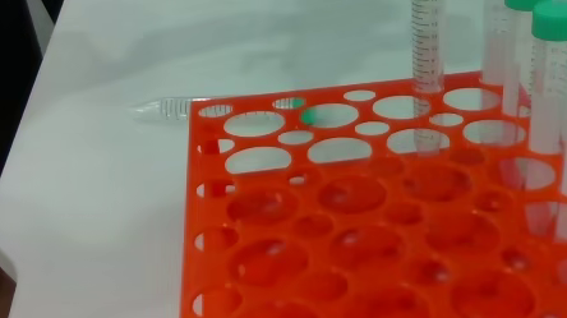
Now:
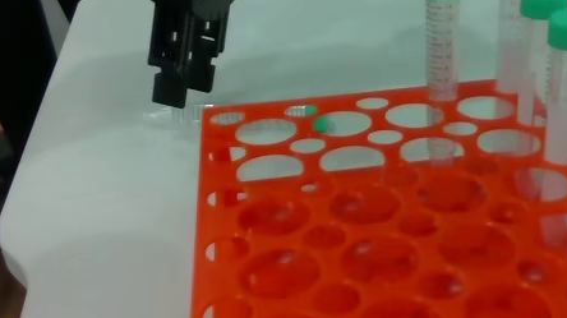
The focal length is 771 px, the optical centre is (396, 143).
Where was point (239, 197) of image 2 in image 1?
[228, 189]
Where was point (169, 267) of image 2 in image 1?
[158, 259]
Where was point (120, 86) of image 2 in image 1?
[107, 81]
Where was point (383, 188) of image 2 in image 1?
[370, 178]
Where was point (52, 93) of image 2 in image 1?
[39, 89]
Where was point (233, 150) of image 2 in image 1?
[221, 142]
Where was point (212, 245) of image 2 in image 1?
[201, 236]
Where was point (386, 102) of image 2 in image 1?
[373, 95]
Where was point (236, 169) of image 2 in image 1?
[225, 161]
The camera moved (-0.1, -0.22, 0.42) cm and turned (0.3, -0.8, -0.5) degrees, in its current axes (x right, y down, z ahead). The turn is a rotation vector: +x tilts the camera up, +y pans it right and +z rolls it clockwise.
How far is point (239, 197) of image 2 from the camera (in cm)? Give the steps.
In image 1: (228, 189)
Lens distortion: small
Without the rotation = (228, 189) rotated by (-0.3, 0.8, 0.5) degrees = (239, 191)
Parallax in y = 191 - 197 = -6 px, too small to triangulate
Estimated depth: about 31.9 cm
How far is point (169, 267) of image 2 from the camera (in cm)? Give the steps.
In image 1: (158, 259)
Lens distortion: small
Without the rotation = (158, 259) rotated by (-0.3, 0.8, 0.5) degrees = (169, 261)
Parallax in y = 261 - 267 = -6 px, too small to triangulate
Estimated depth: about 36.5 cm
